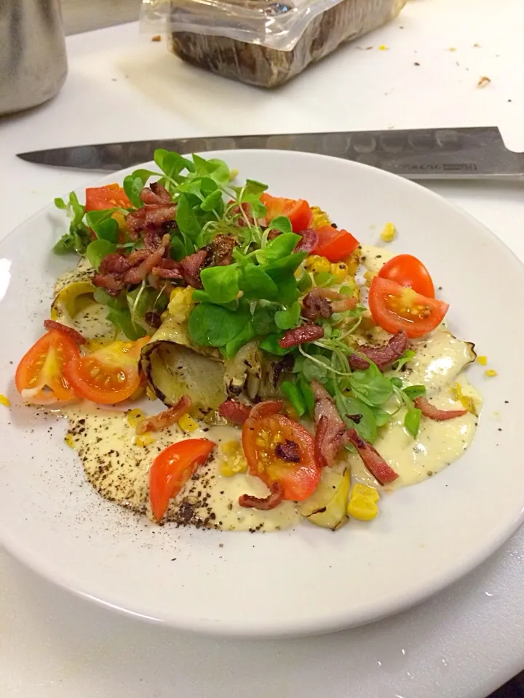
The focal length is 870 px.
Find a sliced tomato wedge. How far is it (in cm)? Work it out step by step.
Position in the image: (268, 451)
Edge pixels: (253, 407), (308, 496)
Apparent span = √((308 − 253)² + (496 − 407)²) = 105 px
Actual span ≈ 4.4 cm
Depth = focal length × actual span / apparent span = 870 × 4.4 / 105 = 36.5 cm
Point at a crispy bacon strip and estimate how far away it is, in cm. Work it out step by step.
Position in the image: (327, 427)
Edge pixels: (322, 385), (330, 464)
Apparent span = √((330 − 322)² + (464 − 385)²) = 79 px
Actual span ≈ 3.3 cm
Depth = focal length × actual span / apparent span = 870 × 3.3 / 79 = 36.3 cm
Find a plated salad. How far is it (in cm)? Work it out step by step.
Position in the image: (244, 357)
Edge pixels: (55, 288), (470, 440)
Apparent span = √((470 − 55)² + (440 − 288)²) = 442 px
Actual span ≈ 19.8 cm
Depth = focal length × actual span / apparent span = 870 × 19.8 / 442 = 39.0 cm
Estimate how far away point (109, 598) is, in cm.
31.8
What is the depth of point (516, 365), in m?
0.384
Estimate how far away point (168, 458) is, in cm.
36.5
